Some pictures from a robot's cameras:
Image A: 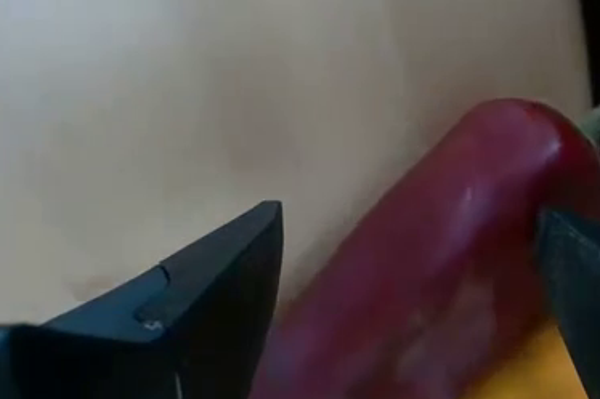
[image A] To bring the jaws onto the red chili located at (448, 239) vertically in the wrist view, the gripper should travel 6 mm down.
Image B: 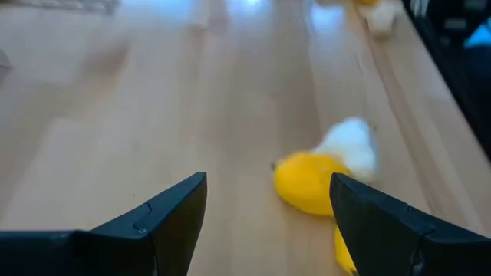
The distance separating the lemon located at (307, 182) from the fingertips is 95 mm.
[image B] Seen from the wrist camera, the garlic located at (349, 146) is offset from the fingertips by 75 mm right.
